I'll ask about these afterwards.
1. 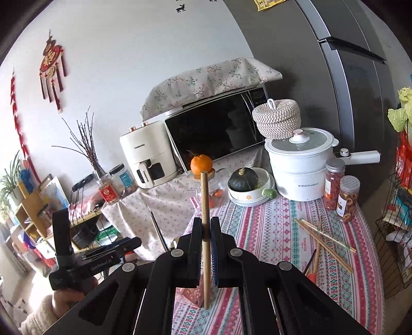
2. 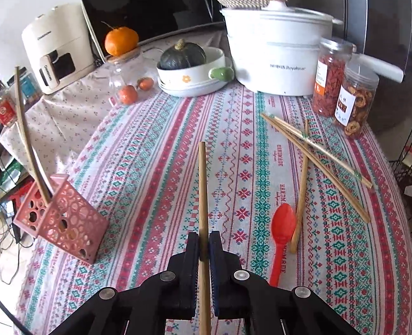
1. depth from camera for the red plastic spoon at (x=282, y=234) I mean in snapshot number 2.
189 mm
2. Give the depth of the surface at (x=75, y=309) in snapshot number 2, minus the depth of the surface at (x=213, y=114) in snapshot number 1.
-441 mm
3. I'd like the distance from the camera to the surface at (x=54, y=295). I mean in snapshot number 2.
170 mm
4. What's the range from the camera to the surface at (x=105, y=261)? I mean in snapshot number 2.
204 mm
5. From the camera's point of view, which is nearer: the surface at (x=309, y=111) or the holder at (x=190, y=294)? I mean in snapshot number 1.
the holder at (x=190, y=294)
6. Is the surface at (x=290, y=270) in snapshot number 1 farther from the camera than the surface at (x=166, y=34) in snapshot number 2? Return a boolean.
false
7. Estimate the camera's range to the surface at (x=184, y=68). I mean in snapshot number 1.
759 mm
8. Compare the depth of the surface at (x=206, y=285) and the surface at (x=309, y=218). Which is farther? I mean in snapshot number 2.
the surface at (x=309, y=218)
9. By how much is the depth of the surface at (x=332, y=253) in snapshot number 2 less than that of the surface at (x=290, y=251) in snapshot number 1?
163 mm
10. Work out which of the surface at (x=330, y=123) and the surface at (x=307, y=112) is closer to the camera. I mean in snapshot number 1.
the surface at (x=330, y=123)
